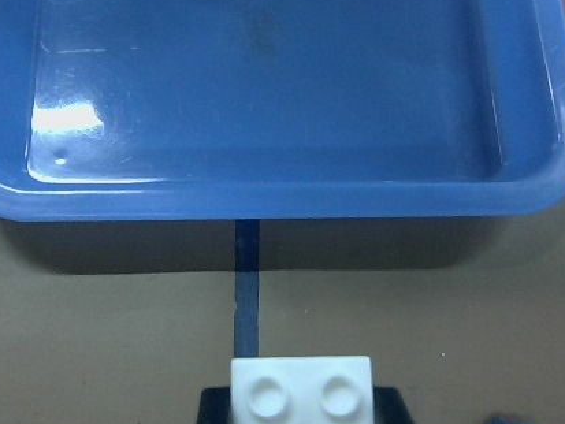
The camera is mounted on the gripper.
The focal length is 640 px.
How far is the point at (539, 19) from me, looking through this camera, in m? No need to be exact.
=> 0.28 m.
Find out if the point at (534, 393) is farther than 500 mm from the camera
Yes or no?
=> No
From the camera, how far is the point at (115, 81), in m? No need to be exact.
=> The point at (115, 81) sits about 0.30 m away.
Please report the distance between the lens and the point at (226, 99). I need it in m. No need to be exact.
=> I'd estimate 0.30 m.
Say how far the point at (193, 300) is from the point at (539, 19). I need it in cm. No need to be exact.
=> I'd say 19 cm.
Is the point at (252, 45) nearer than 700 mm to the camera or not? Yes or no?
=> Yes
